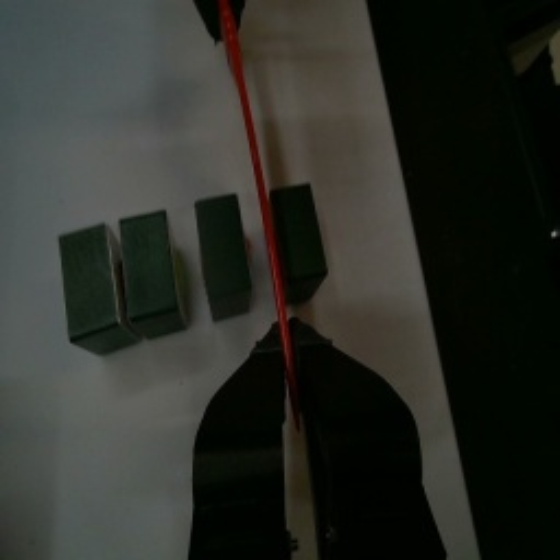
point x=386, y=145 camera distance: 186 millimetres
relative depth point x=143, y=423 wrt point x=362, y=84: -46 millimetres
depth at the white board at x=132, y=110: 175 millimetres
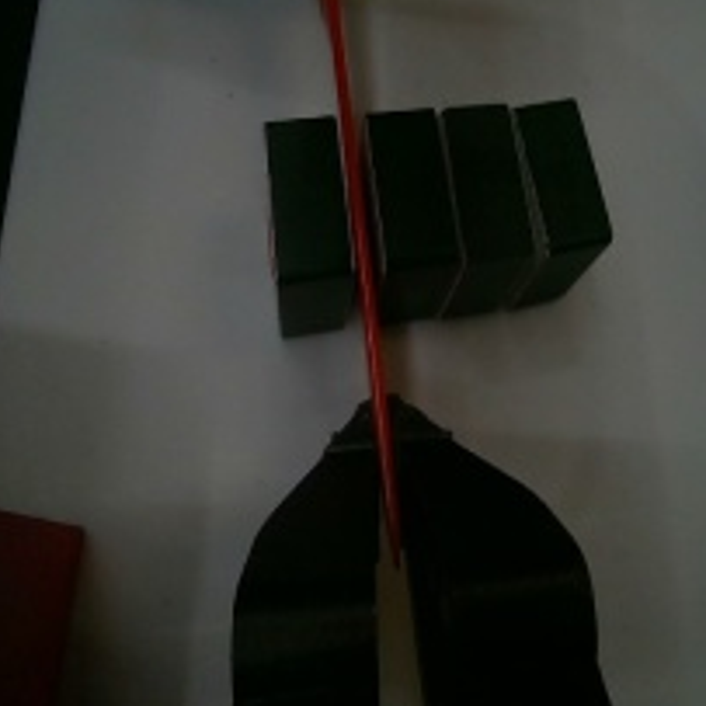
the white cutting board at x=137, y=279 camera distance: 153 millimetres
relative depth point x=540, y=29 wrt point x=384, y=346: 26 millimetres
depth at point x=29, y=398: 144 millimetres
